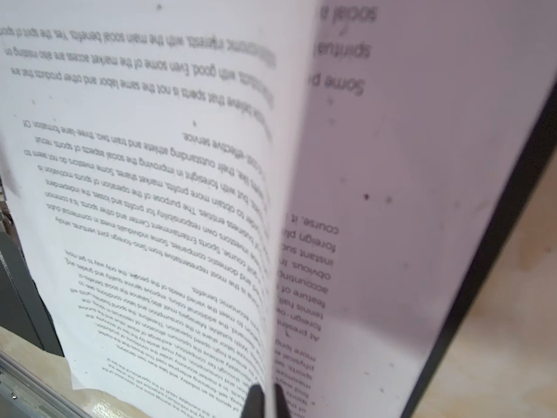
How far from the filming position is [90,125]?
113mm

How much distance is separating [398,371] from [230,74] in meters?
0.10

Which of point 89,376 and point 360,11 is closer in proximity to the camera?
point 360,11

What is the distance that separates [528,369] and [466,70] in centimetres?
8.0

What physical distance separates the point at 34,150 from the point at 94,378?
16.9 cm

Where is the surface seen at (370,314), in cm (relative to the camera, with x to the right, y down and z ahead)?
(2.9, 3.2, 9.7)

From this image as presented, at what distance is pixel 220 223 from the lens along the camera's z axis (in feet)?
0.36

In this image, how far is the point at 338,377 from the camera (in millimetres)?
115

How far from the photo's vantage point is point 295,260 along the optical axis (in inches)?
3.96

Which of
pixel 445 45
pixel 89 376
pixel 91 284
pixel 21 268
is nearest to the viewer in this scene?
pixel 445 45

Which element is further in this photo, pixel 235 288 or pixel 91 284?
pixel 91 284

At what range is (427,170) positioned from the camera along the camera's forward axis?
7.4 centimetres

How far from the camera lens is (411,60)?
6.7cm

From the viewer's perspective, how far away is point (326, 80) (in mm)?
75

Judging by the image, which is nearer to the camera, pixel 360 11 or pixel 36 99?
pixel 360 11

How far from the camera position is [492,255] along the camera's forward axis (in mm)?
78

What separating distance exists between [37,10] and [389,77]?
0.377 feet

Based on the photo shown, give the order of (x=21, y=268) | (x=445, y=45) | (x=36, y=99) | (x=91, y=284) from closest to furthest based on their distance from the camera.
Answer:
1. (x=445, y=45)
2. (x=36, y=99)
3. (x=91, y=284)
4. (x=21, y=268)

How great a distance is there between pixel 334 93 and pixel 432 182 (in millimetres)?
31

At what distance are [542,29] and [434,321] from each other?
0.07 m

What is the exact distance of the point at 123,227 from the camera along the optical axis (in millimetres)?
131

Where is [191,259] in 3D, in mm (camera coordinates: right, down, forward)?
(-36, 20, 124)

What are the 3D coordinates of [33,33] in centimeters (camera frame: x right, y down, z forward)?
(-8.6, -5.7, 10.6)
